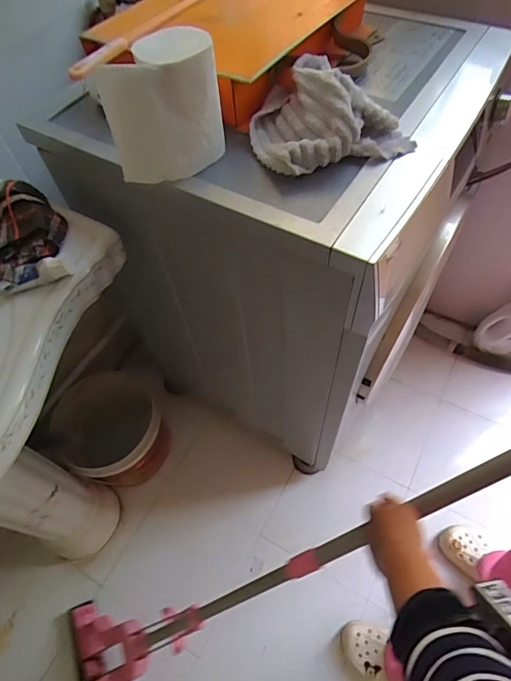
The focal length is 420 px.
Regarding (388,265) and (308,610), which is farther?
(308,610)

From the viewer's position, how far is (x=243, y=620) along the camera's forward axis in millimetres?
1004

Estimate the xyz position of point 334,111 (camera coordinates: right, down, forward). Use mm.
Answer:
(97, -279, 511)

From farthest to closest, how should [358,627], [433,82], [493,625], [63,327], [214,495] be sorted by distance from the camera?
[214,495] → [358,627] → [433,82] → [63,327] → [493,625]

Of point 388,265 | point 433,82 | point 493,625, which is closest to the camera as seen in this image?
point 493,625

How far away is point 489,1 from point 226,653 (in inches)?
56.31

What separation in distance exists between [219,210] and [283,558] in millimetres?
931

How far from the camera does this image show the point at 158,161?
1.750 feet

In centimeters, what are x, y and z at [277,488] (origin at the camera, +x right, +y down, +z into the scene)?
(6.2, 42.2, 119.6)

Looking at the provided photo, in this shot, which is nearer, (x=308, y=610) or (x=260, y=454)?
(x=308, y=610)

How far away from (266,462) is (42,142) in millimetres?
943

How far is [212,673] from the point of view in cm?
94.6

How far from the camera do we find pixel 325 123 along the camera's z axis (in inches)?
20.64

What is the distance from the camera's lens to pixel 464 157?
0.60 metres

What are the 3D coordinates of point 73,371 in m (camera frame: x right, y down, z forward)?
(-0.514, 0.086, 1.179)

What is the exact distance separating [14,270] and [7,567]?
94.1cm

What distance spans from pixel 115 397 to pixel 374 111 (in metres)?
0.95

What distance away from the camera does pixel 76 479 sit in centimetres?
103.3

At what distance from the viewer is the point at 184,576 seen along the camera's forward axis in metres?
1.07

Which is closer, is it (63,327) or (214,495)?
(63,327)

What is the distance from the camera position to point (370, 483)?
1154 millimetres

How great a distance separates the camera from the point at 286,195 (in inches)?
20.80

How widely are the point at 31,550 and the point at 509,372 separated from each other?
4.946ft
